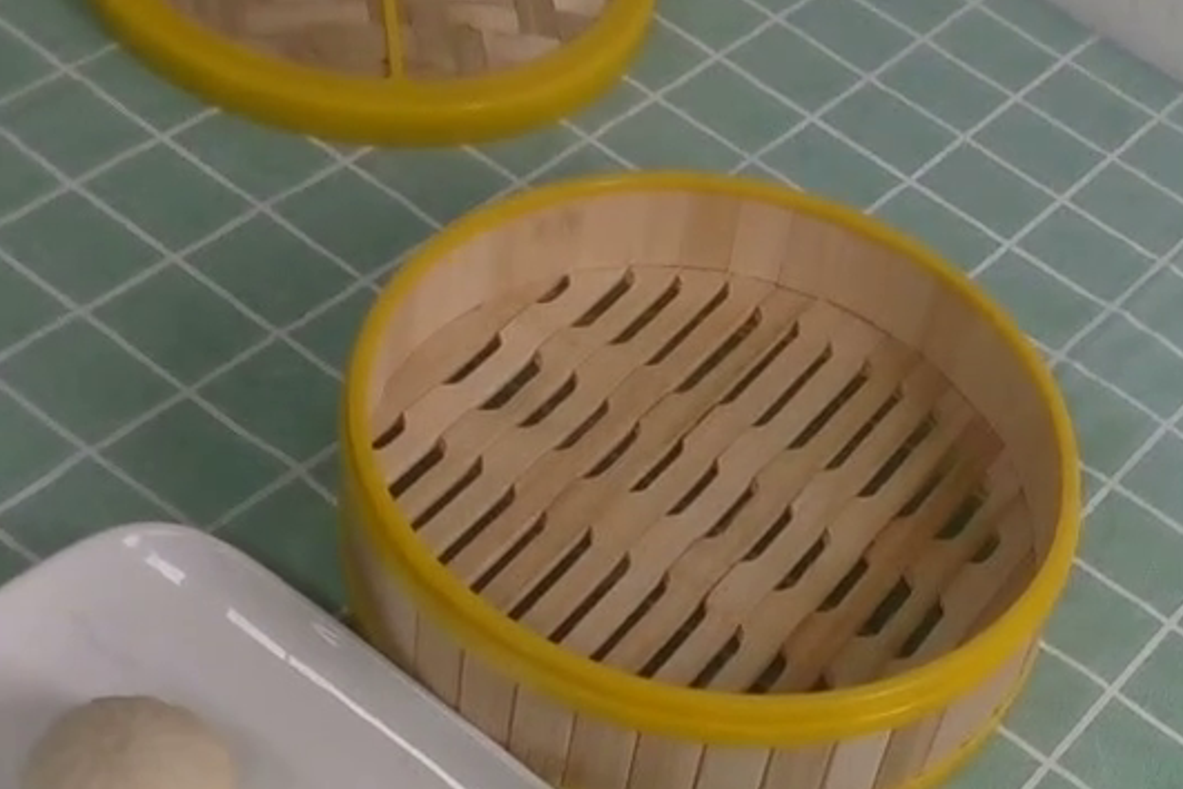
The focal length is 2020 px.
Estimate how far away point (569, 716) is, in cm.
55.1
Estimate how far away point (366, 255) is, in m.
0.71
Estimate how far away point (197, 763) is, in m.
0.53
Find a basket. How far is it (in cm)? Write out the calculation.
Pixel: (714, 440)
Opposite edges: (407, 263), (1002, 715)
Span in pixels = √((1002 - 407)² + (715 - 263)²) = 747 px
Real span ≈ 22.8 cm
Distance from the camera = focal length × real span / span in pixels = 2020 × 22.8 / 747 = 61.7 cm
